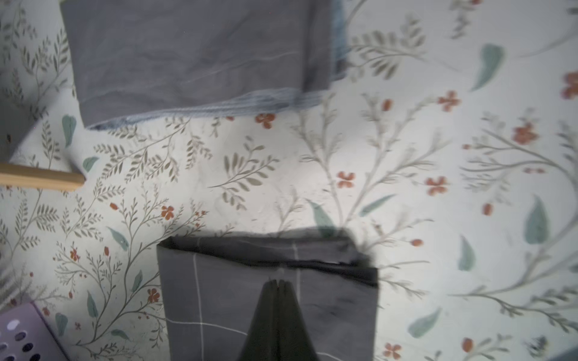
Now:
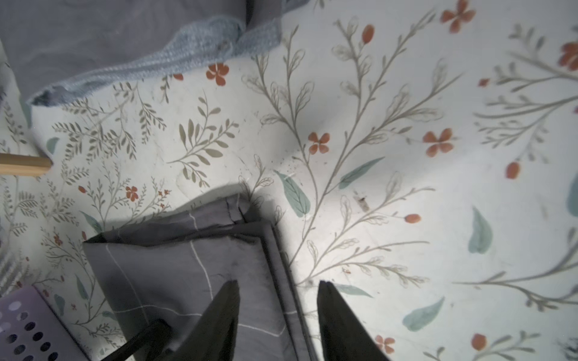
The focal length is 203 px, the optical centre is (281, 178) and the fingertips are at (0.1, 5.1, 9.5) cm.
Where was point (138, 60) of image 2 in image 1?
[205, 105]
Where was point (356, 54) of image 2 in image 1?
[377, 117]
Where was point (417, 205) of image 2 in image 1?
[421, 232]
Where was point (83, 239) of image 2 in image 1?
[105, 254]
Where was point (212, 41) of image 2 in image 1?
[271, 100]
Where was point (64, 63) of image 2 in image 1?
[137, 101]
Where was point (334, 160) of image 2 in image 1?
[357, 194]
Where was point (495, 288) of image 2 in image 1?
[478, 299]
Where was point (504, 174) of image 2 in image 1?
[481, 211]
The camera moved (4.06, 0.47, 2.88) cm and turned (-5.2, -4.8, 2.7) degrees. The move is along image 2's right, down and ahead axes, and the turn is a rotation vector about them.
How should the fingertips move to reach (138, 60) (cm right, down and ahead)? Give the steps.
Same point in image 1: (205, 105)
Lens distortion: small
With the camera's turn undone = (205, 105) rotated by (5.2, 4.8, -2.7) degrees = (218, 89)
Parallax in x = 218 − 138 = 80 px
Pixels from centre = 218 − 281 = -63 px
Depth = (focal length × move right − pixels from centre × move ahead) / parallax = (203 × 4.06 − (-63) × 2.88) / 80 = (824.18 − (-181.44)) / 80 = 1005.62 / 80 = 12.6 cm
Right of the camera ≈ -8.9 cm
Down from the camera ≈ -6.8 cm
From the fingertips = (right, down, depth) − fingertips = (-8.9, -6.8, 12.6) − (0.1, 5.1, 9.5) = (-9.0, -11.9, 3.1) cm
Is that point where the fingertips would close? no
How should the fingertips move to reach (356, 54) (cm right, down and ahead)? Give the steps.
Same point in image 1: (377, 117)
Lens distortion: small
With the camera's turn undone = (377, 117) rotated by (5.2, 4.8, -2.7) degrees = (399, 88)
Parallax in x = 399 − 356 = 43 px
Pixels from centre = 399 − 281 = 118 px
Depth = (focal length × move right − pixels from centre × move ahead) / parallax = (203 × 4.06 − 118 × 2.88) / 43 = (824.18 − 339.84) / 43 = 484.34 / 43 = 11.3 cm
Right of the camera ≈ 4.2 cm
Down from the camera ≈ -6.4 cm
From the fingertips = (right, down, depth) − fingertips = (4.2, -6.4, 11.3) − (0.1, 5.1, 9.5) = (4.1, -11.5, 1.8) cm
Is that point where the fingertips would close? no
